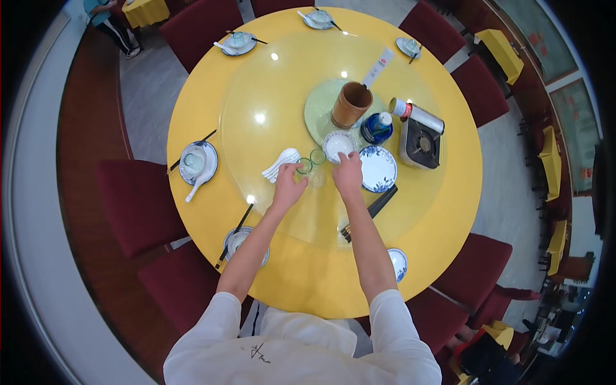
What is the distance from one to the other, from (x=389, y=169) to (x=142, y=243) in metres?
0.963

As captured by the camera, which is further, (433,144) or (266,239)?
(433,144)

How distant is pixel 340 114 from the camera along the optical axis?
62.2 centimetres

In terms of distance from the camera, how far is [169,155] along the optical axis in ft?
2.073

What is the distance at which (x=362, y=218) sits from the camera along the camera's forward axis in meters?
0.439

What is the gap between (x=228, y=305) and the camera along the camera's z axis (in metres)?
0.301

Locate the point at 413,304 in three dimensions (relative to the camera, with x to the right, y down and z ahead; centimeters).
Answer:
(47.9, 51.4, 68.4)

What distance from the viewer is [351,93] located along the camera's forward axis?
20.45 inches

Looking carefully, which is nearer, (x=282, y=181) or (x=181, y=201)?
(x=282, y=181)

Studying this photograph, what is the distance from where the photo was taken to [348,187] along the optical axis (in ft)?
1.672

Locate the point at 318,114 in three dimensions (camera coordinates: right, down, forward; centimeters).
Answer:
(4.4, -26.3, 65.8)

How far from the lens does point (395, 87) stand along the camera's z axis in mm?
786

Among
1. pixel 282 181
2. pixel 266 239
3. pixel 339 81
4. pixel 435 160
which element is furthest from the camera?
pixel 339 81

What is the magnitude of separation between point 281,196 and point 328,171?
251 mm

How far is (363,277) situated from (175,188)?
27.03 inches

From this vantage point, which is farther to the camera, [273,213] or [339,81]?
[339,81]

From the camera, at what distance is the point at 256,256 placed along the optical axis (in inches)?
16.14

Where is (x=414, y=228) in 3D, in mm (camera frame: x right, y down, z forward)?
(437, 154, 702)

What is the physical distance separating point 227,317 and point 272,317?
0.362m

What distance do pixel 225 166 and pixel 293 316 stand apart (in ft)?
1.855

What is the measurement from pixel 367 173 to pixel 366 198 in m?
0.089

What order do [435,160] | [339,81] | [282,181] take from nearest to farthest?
[282,181], [435,160], [339,81]

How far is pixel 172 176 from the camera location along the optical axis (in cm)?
62.3
